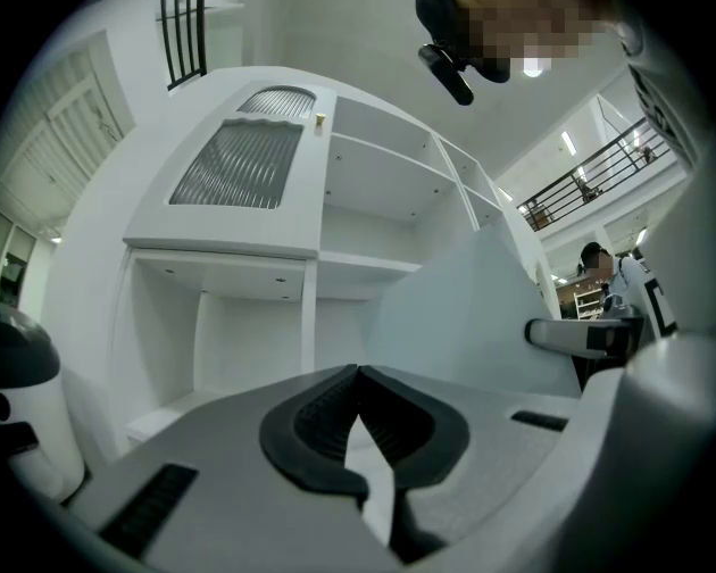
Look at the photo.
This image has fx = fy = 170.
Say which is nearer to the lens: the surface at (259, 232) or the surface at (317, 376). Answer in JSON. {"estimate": "surface at (317, 376)"}
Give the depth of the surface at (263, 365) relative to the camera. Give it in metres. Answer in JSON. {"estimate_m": 0.359}
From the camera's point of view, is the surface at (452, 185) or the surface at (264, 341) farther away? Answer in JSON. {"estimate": "surface at (452, 185)"}
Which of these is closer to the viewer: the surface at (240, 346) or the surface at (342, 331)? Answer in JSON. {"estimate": "surface at (240, 346)"}
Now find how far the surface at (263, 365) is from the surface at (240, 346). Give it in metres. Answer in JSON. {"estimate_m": 0.072}
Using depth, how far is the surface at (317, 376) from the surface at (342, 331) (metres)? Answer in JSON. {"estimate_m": 0.381}
